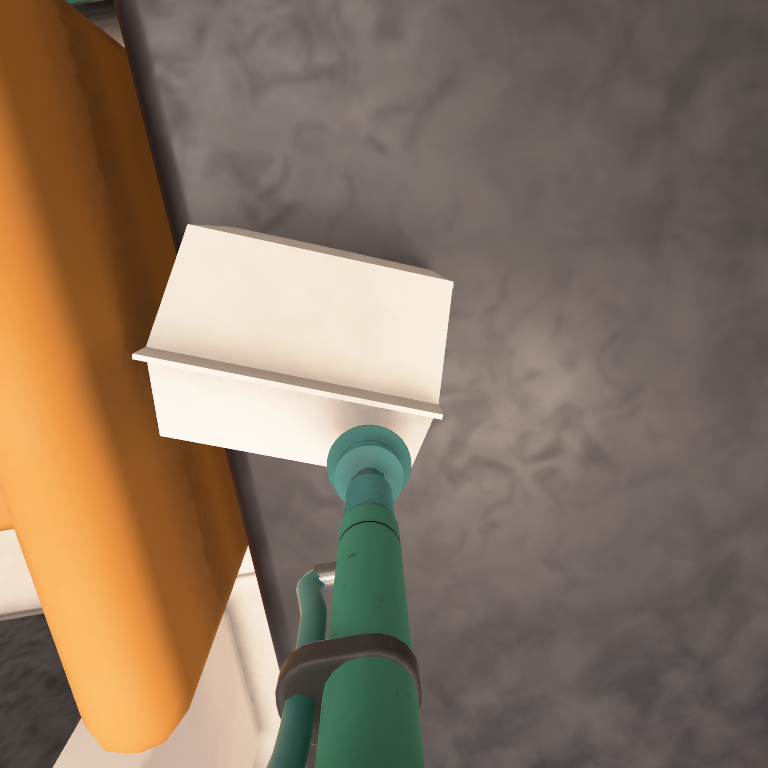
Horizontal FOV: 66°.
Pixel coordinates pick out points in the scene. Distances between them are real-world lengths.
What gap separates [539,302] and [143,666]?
0.996 feet

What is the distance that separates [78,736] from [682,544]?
0.914m

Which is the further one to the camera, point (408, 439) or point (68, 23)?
point (68, 23)

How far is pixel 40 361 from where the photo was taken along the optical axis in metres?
0.272

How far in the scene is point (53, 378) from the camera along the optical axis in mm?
276

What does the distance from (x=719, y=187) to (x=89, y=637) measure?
1.402 feet

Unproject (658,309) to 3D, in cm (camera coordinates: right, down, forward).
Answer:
(16.9, -4.6, 36.2)

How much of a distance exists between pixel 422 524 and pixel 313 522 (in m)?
0.072

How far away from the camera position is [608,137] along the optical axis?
337mm

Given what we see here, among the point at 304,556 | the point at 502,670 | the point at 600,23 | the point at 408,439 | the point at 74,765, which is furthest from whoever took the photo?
the point at 74,765

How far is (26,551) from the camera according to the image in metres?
0.296

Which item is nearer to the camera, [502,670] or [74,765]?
[502,670]

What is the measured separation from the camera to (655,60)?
0.327 meters

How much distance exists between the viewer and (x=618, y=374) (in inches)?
14.63

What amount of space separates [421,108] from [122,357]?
0.218 m

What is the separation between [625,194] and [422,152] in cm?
12.2

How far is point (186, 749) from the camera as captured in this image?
0.945m

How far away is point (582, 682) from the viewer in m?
0.428

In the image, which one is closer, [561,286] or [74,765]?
[561,286]

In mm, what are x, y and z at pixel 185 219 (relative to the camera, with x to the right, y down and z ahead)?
(-114, -95, 340)

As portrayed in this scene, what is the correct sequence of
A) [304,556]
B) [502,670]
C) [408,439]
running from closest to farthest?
[408,439], [304,556], [502,670]

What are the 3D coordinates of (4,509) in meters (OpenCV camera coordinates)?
(-0.435, 0.144, 0.676)

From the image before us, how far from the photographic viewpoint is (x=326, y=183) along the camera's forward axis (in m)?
0.337
